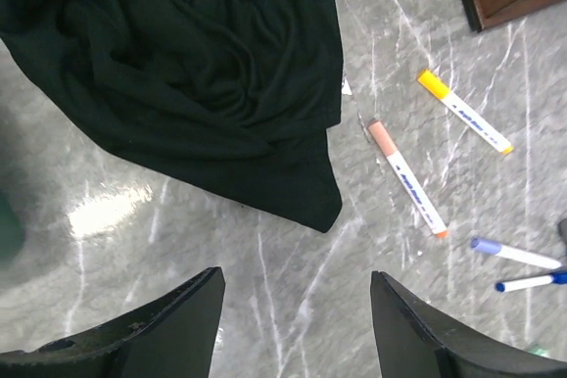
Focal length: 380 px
Under 0.5 m from my fingertips to the yellow-capped pen at (x=427, y=78)?
Yes
Which way must you shift to be aligned with the black cloth at (x=212, y=90): left or right?
Left
How much reach is still needed along the approach axis to get level with the orange-tipped marker at (x=377, y=129)?
0.191 m
Right or left: which way to slide the gripper toward the orange-tipped marker at (x=377, y=129)?
Right
